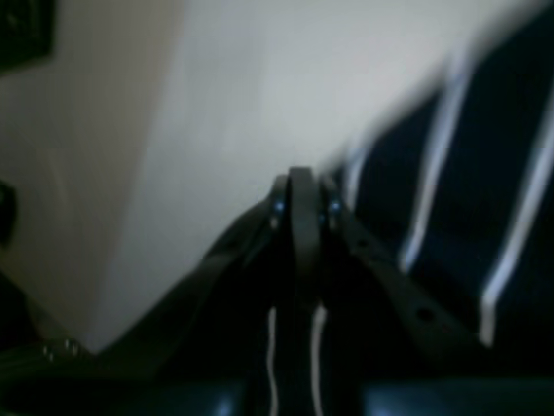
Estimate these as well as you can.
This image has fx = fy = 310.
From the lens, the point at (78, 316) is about 0.33m away.
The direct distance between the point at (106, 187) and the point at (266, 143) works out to 0.21m.
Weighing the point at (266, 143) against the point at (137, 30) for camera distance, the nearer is the point at (266, 143).
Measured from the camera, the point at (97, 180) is 0.31m away.
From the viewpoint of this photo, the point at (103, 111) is 0.31m away.
